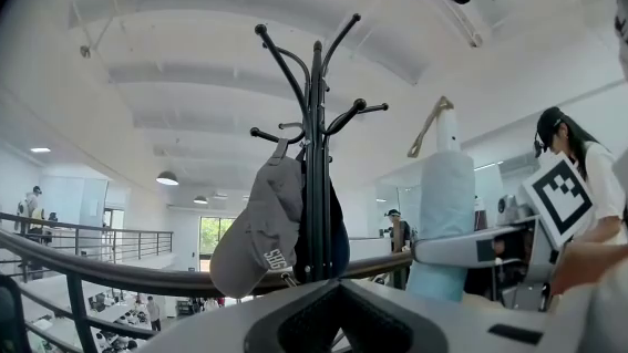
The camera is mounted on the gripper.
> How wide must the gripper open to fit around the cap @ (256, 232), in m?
About 0.093m.
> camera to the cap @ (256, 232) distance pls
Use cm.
22.2cm from the camera.
